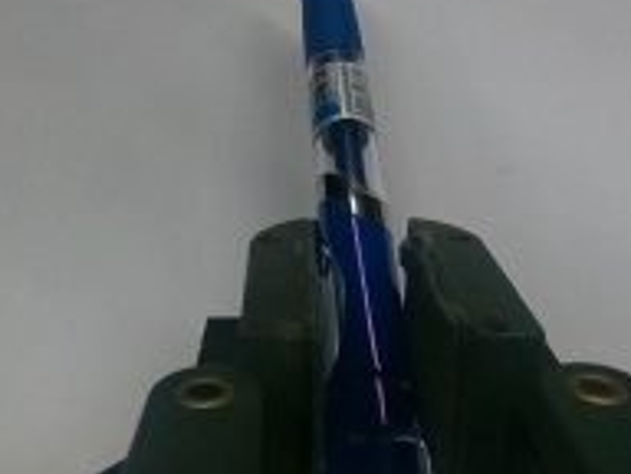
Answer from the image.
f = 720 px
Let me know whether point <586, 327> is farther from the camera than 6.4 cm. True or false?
true
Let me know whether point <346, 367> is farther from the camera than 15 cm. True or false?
false
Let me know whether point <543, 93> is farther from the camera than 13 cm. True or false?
true
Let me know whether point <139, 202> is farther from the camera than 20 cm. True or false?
false
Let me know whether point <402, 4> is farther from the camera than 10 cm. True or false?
true
